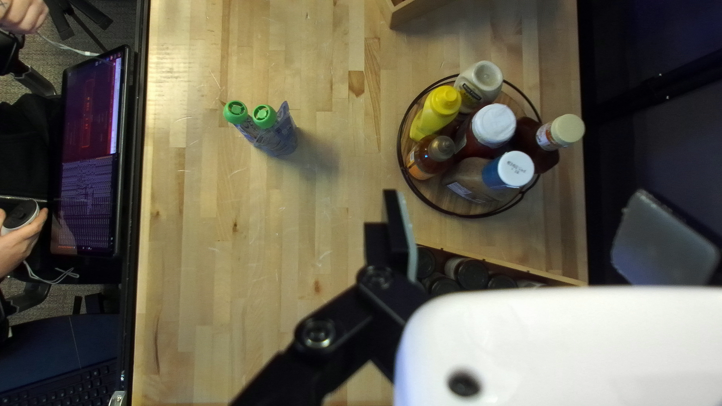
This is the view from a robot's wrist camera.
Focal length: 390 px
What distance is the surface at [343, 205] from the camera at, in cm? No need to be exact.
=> Somewhere near 68 cm.
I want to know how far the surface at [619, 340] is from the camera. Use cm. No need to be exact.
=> The camera is 8 cm from the surface at [619, 340].
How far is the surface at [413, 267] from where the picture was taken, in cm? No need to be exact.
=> 13 cm, roughly.
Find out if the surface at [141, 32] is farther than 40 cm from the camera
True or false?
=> true
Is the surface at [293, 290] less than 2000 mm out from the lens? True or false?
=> true
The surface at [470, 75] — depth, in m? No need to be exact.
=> It's roughly 0.54 m from the lens.
